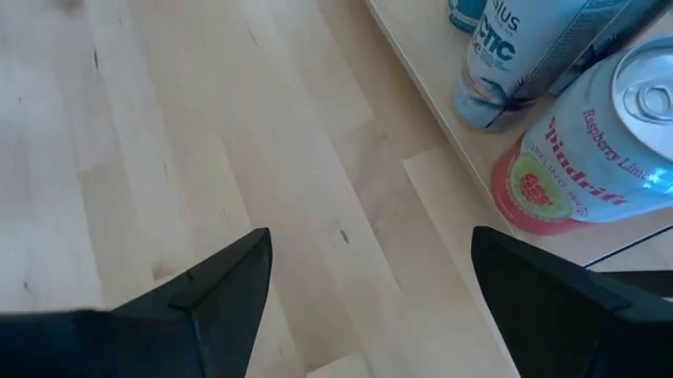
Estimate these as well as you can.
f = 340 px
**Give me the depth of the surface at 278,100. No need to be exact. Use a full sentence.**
The range from the camera to the surface at 278,100 is 0.33 metres.

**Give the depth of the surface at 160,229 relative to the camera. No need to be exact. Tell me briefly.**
The depth of the surface at 160,229 is 0.30 metres.

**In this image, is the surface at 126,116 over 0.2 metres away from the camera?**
Yes.

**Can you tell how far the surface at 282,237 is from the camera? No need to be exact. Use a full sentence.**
The distance between the lens and the surface at 282,237 is 0.29 metres.

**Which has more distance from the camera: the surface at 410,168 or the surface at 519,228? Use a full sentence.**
Of the surface at 519,228 and the surface at 410,168, the one with the larger depth is the surface at 410,168.

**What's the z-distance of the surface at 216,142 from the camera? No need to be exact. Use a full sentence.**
Along the camera's viewing axis, the surface at 216,142 is 0.32 metres out.

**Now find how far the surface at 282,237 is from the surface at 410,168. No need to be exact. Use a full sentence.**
The straight-line distance between the surface at 410,168 and the surface at 282,237 is 0.13 metres.

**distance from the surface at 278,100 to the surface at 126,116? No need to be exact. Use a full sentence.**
Going straight from the surface at 278,100 to the surface at 126,116 covers 0.15 metres.

